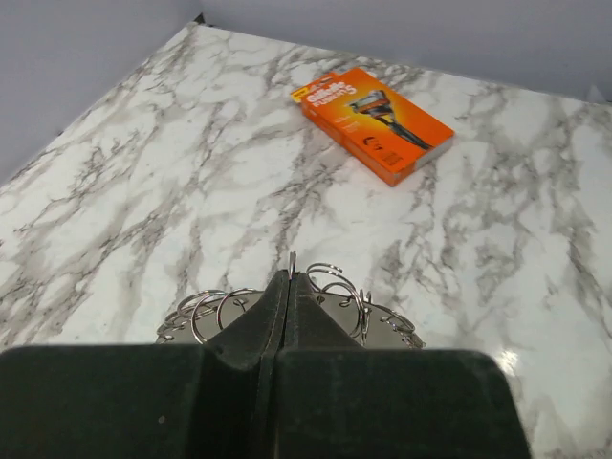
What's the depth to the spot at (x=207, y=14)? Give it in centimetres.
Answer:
71.1 cm
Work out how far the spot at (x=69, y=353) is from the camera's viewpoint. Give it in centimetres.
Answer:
3.3 cm
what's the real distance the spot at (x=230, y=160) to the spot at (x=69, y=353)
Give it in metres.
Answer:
0.461 m
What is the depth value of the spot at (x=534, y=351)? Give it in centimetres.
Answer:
31.8 cm
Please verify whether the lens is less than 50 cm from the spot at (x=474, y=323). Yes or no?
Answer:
yes
